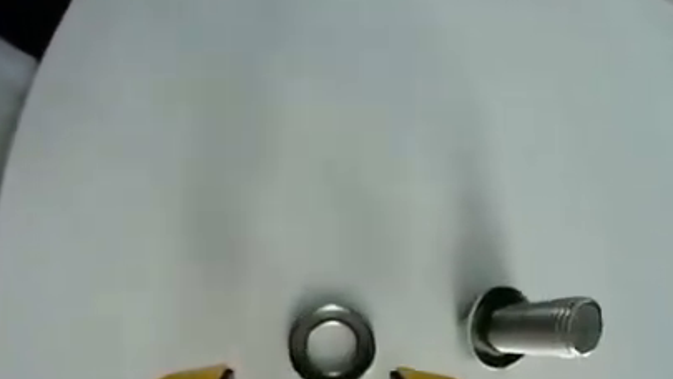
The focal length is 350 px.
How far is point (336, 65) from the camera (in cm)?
17.8
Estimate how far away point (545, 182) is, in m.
0.16
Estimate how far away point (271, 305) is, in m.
0.14
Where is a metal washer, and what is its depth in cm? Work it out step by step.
Location: (333, 311)
Edge pixels: (289, 345), (374, 345)
Size in pixels = 374 - 289 = 85 px
Actual size: about 3.5 cm
Depth = focal length * actual size / size in pixels = 350 * 3.5 / 85 = 14.4 cm
